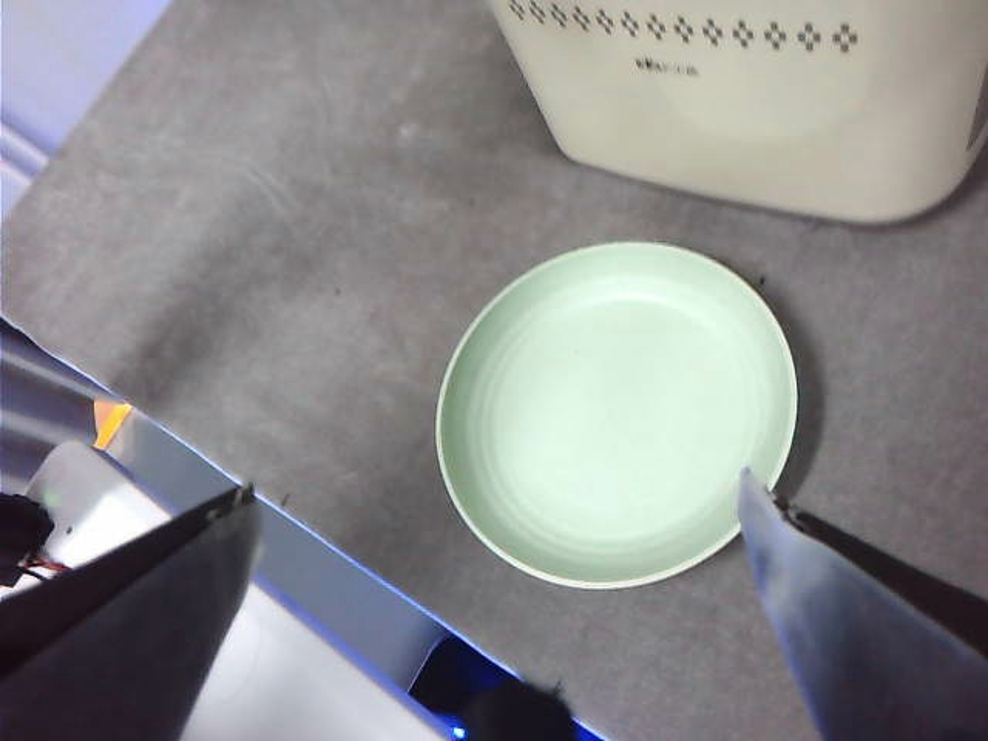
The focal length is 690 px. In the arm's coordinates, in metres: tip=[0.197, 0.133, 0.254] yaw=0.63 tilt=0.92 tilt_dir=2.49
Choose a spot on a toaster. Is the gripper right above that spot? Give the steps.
Toaster: at (743, 93)
Spot straight below the gripper: (680, 652)
Gap right in the picture ≈ 0.068 m
Gap up in the picture ≈ 0.223 m
Picture right, in the arm's axes = (cos(yaw), sin(yaw)) = (cos(0.63), sin(0.63)) = (0.808, 0.589)
Picture up, in the arm's axes = (-sin(yaw), cos(yaw)) = (-0.589, 0.808)
Move = gap right × picture right + gap up × picture up = 0.068 × (0.808, 0.589) + 0.223 × (-0.589, 0.808) = (-0.076, 0.220) m
Goal = tip + move = (0.197, 0.133) + (-0.076, 0.220) = (0.121, 0.353) m
Distance to move = √((-0.076)² + 0.220²) = 0.233 m
Lined up (within 0.02 m)? 0.233 ≥ 0.02, so no
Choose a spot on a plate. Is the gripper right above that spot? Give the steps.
Plate: at (619, 409)
Spot straight below the gripper: (680, 652)
Gap right in the picture ≈ -0.018 m
Gap up in the picture ≈ 0.126 m
Picture right, in the arm's axes = (cos(yaw), sin(yaw)) = (cos(0.63), sin(0.63)) = (0.808, 0.589)
Picture up, in the arm's axes = (-sin(yaw), cos(yaw)) = (-0.589, 0.808)
Move = gap right × picture right + gap up × picture up = -0.018 × (0.808, 0.589) + 0.126 × (-0.589, 0.808) = (-0.089, 0.091) m
Goal = tip + move = (0.197, 0.133) + (-0.089, 0.091) = (0.108, 0.224) m
Distance to move = √((-0.089)² + 0.091²) = 0.127 m
Lined up (within 0.02 m)? 0.127 ≥ 0.02, so no
